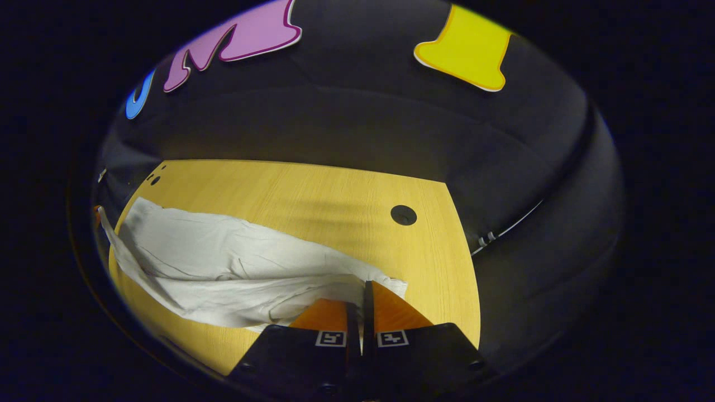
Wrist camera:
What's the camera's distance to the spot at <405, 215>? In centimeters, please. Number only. 35.8
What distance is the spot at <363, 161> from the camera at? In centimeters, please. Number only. 40.4
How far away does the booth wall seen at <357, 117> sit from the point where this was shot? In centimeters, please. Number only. 28.5
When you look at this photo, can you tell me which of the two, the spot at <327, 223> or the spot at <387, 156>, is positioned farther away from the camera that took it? spot at <387, 156>
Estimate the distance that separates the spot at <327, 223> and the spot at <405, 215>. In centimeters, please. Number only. 15.9
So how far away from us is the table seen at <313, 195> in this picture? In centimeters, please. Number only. 36.9
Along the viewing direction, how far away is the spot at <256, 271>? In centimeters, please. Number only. 21.1
